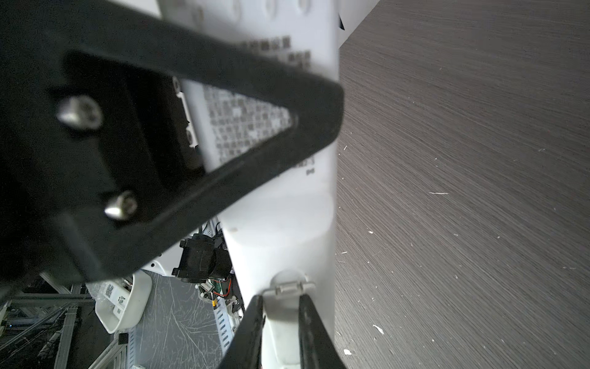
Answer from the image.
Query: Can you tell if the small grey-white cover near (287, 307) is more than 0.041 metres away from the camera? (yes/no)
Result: Yes
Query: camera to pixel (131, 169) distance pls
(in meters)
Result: 0.056 metres
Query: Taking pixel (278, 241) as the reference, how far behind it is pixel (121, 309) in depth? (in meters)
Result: 0.559 metres
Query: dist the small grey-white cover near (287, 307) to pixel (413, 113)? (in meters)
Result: 0.425 metres
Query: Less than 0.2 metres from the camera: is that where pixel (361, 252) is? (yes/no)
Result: No
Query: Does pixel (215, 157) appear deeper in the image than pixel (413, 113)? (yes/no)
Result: No
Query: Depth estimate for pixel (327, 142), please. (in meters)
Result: 0.063 metres
